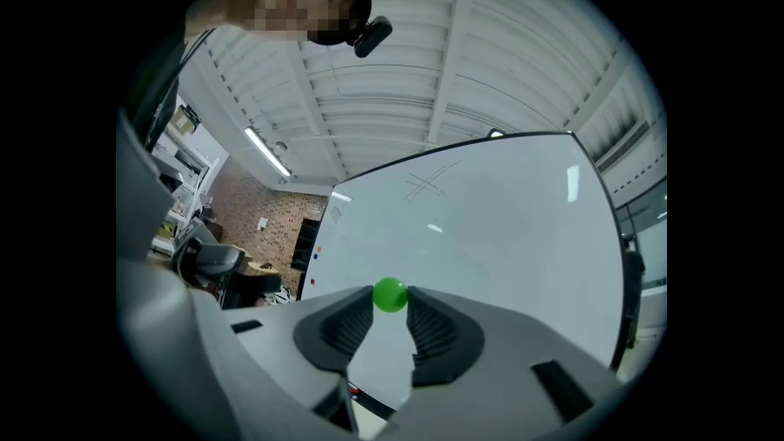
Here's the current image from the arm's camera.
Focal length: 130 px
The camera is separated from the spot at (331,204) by 725 mm.
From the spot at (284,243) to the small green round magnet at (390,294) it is 3337 mm.
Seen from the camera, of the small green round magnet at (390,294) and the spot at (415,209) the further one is the spot at (415,209).
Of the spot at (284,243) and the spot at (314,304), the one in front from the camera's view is the spot at (314,304).
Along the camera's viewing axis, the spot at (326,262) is 552 mm out.
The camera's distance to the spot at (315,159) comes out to 2263 mm.
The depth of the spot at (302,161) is 2352 mm.
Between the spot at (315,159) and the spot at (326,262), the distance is 2513 mm.
